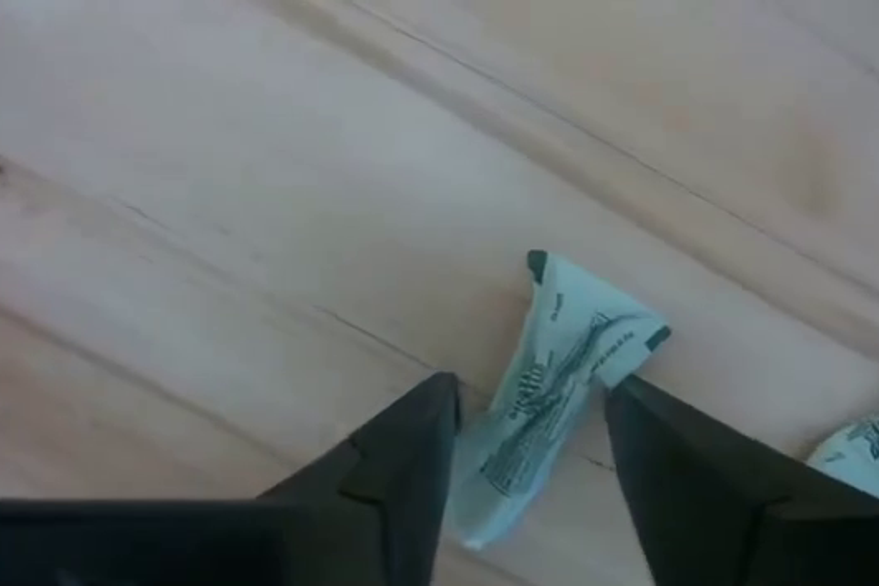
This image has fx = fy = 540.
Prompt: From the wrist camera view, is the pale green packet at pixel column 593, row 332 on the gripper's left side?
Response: No

